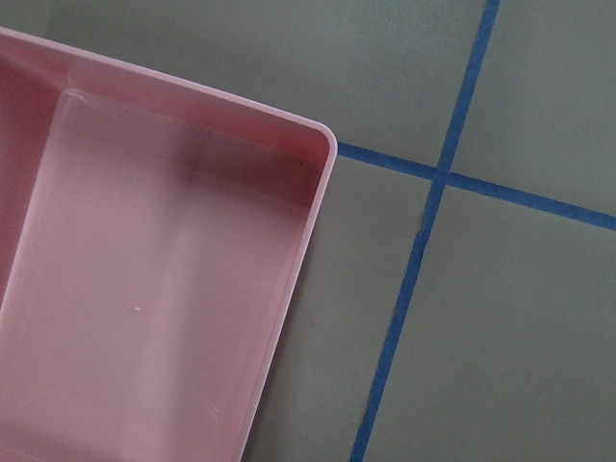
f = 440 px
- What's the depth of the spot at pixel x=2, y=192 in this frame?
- About 33.7 cm.
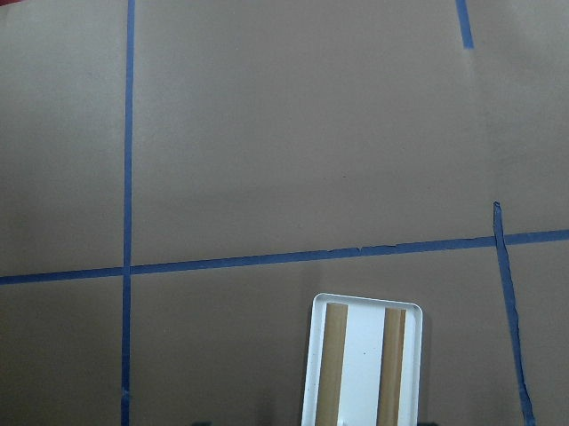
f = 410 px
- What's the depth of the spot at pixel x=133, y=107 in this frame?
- About 51.8 cm.
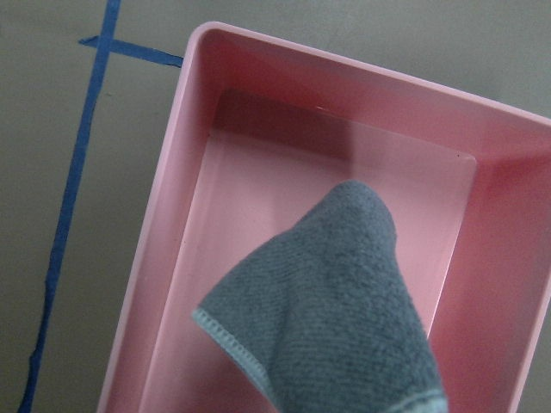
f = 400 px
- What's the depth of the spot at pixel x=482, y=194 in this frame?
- About 32.5 cm.
